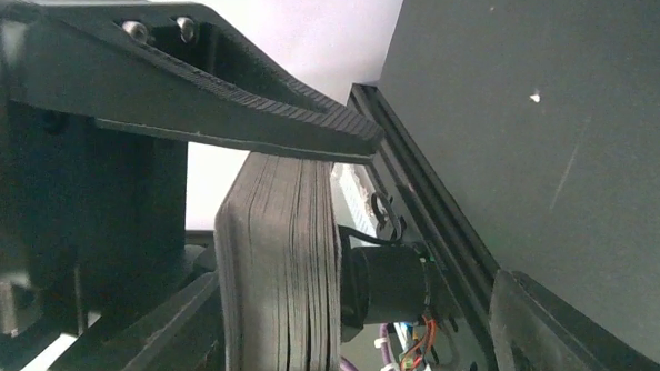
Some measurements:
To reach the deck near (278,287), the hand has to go left.
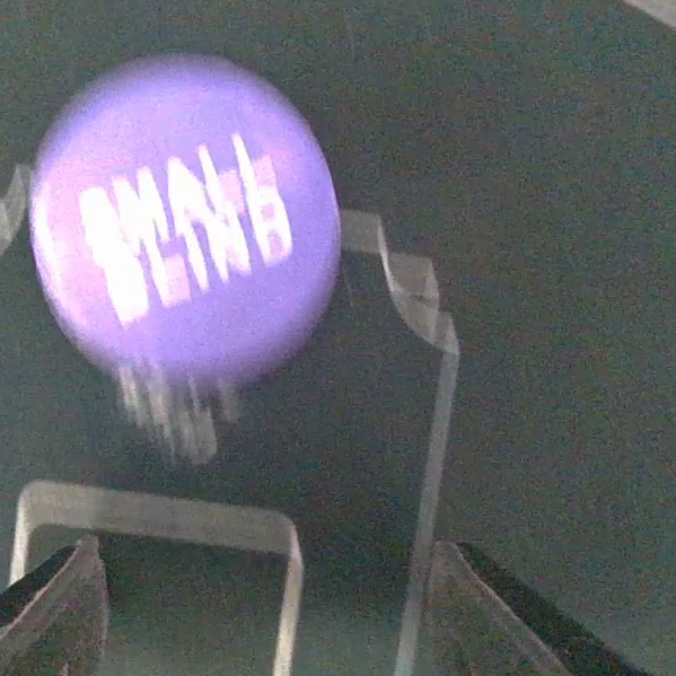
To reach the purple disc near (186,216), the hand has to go left.
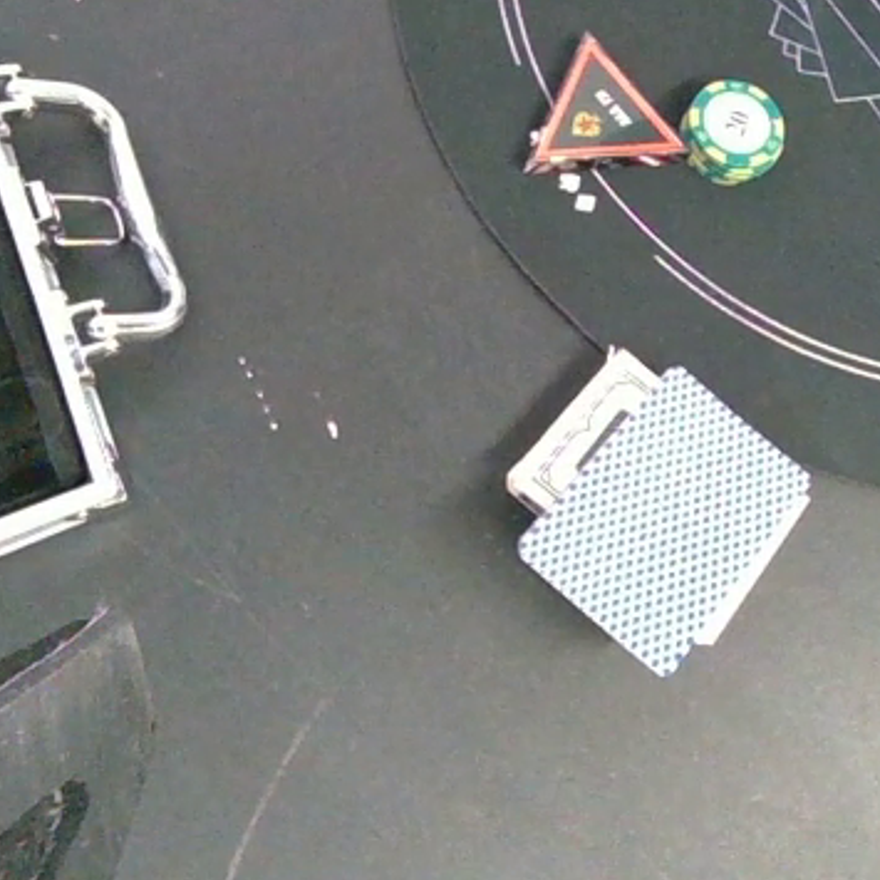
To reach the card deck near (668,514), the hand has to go right.
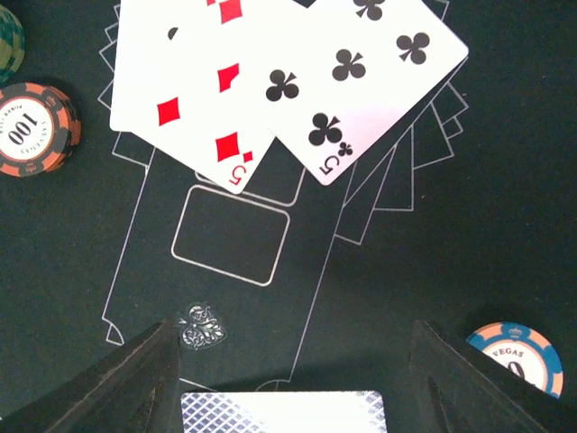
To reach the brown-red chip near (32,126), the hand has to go left.
